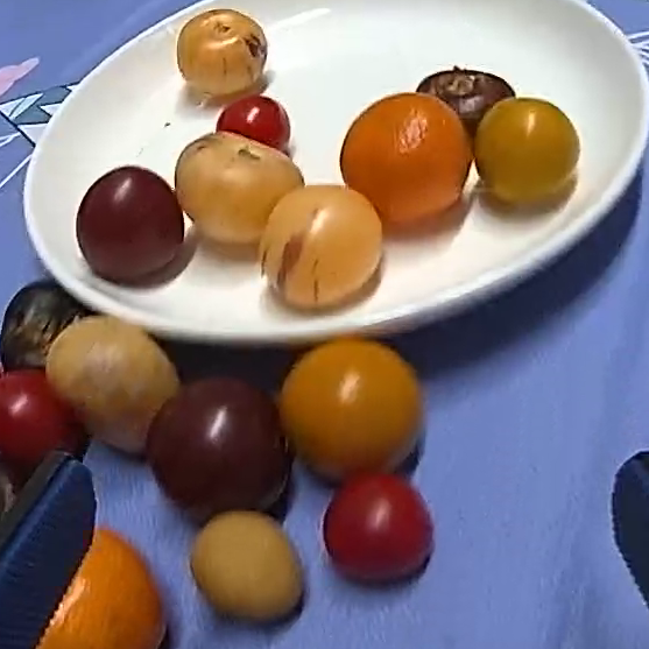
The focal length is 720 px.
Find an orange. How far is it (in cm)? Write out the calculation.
Position in the image: (404, 148)
Edges: (364, 110), (454, 203)
Size in pixels = sqrt((454 - 364)^2 + (203 - 110)^2) = 129 px
Real size ≈ 4.4 cm
Distance = focal length * real size / size in pixels = 720 * 4.4 / 129 = 24.6 cm
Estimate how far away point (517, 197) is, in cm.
24.0
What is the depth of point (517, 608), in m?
0.16
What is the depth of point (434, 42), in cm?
34.4
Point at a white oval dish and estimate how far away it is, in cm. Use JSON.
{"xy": [352, 33], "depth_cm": 36.1}
